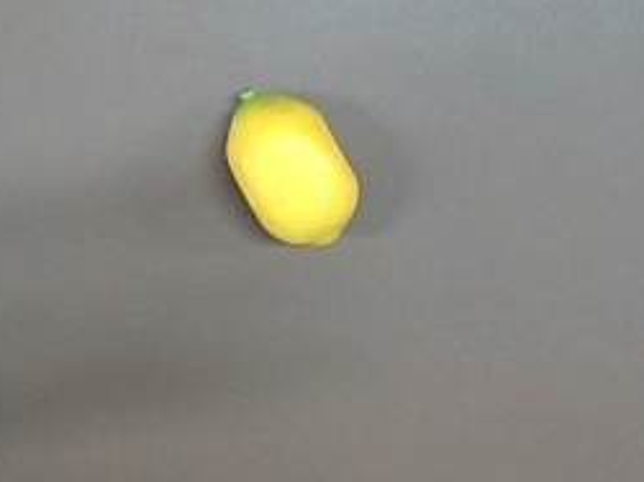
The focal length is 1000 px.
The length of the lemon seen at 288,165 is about 9.1 cm.
